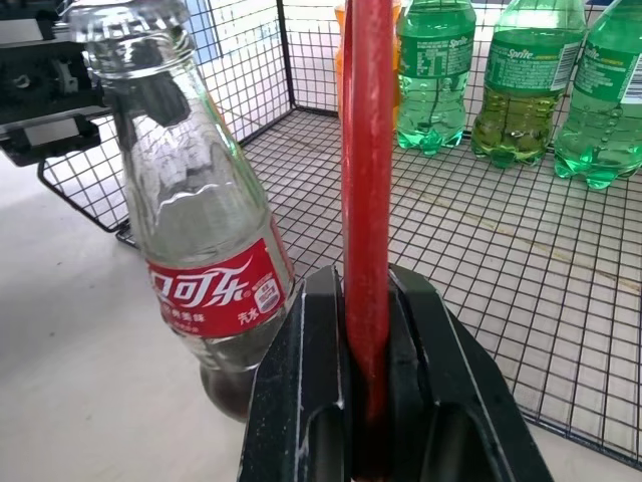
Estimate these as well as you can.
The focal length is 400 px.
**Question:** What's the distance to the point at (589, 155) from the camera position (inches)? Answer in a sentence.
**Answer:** The image puts the point at (589, 155) at a depth of 11.4 inches.

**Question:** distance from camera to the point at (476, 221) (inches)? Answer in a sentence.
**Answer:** The camera is separated from the point at (476, 221) by 11.5 inches.

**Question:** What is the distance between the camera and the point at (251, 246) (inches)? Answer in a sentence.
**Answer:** The distance from the camera to the point at (251, 246) is 5.5 inches.

